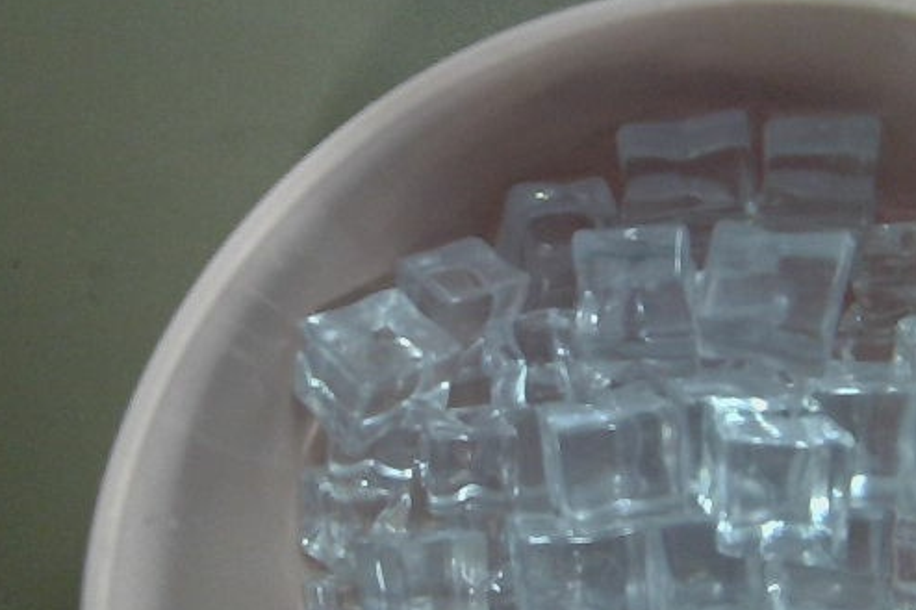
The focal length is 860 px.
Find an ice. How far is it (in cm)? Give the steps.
Location: (772, 284)
Opposite edges: (702, 285), (841, 304)
Span in pixels = sqrt((841 - 702)^2 + (304 - 285)^2) = 140 px
Physical span: about 2.6 cm
Distance from the camera = focal length * physical span / span in pixels = 860 * 2.6 / 140 = 16.0 cm
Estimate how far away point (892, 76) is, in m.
0.139
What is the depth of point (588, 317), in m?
0.159
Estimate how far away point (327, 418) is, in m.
0.168
